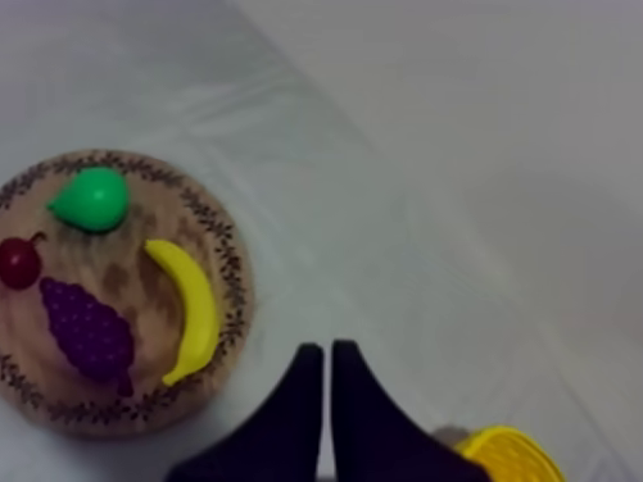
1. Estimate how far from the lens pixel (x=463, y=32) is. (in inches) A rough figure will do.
22 in
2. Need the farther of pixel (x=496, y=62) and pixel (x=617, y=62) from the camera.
Pixel (x=496, y=62)
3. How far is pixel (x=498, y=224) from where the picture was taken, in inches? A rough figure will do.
24 in
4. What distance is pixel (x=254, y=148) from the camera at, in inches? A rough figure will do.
23 in
